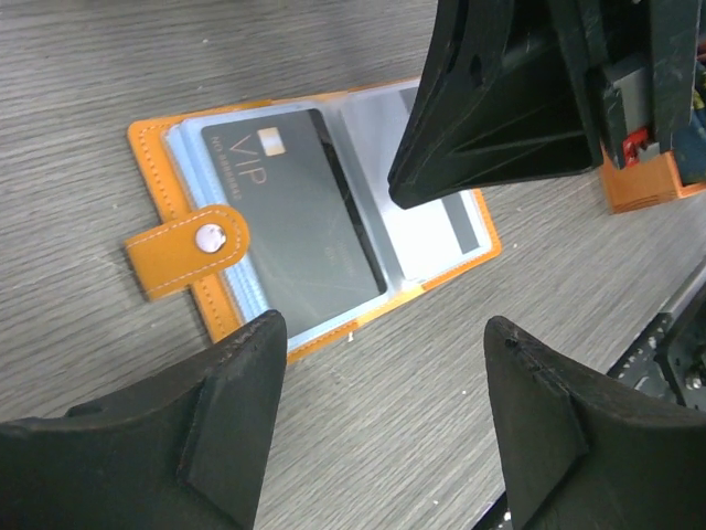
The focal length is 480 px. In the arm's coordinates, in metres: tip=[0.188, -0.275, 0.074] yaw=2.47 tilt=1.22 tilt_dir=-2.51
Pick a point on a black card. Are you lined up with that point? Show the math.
Black card: pixel (311, 254)
Going straight down, the gripper lands at: (315, 339)
Error right in the image ≈ -0.004 m
Error up in the image ≈ 0.034 m
Image right, in the arm's axes = (cos(yaw), sin(yaw)) = (cos(2.47), sin(2.47)) = (-0.783, 0.622)
Image up, in the arm's axes = (-sin(yaw), cos(yaw)) = (-0.622, -0.783)
Move = error right × image right + error up × image up = -0.004 × (-0.783, 0.622) + 0.034 × (-0.622, -0.783) = (-0.018, -0.029) m
Target = tip + move = (0.188, -0.275) + (-0.018, -0.029) = (0.170, -0.304) m
Distance to move = √((-0.018)² + (-0.029)²) = 0.034 m
Lined up (within 0.02 m)? 0.034 ≥ 0.02, so no
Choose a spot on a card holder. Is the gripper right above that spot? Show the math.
Card holder: pixel (276, 162)
Going straight down, the gripper lands at: (315, 339)
Error right in the image ≈ -0.022 m
Error up in the image ≈ 0.068 m
Image right, in the arm's axes = (cos(yaw), sin(yaw)) = (cos(2.47), sin(2.47)) = (-0.783, 0.622)
Image up, in the arm's axes = (-sin(yaw), cos(yaw)) = (-0.622, -0.783)
Move = error right × image right + error up × image up = -0.022 × (-0.783, 0.622) + 0.068 × (-0.622, -0.783) = (-0.025, -0.067) m
Target = tip + move = (0.188, -0.275) + (-0.025, -0.067) = (0.163, -0.342) m
Distance to move = √((-0.025)² + (-0.067)²) = 0.072 m
Lined up (within 0.02 m)? 0.072 ≥ 0.02, so no
